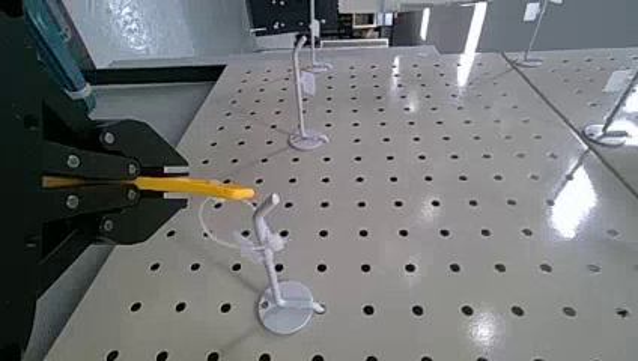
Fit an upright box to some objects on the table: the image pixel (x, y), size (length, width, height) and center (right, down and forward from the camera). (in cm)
1. white metal hook stand: [285, 307]; [3.2, 2.9, 7.4]; [-2.1, 5.1, 17.0] cm

